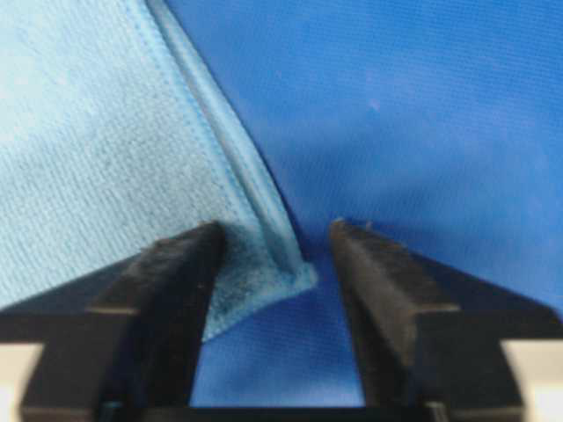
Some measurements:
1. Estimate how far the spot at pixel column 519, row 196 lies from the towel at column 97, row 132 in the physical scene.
118 mm
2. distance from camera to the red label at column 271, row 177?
No red label visible
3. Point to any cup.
Cup not visible
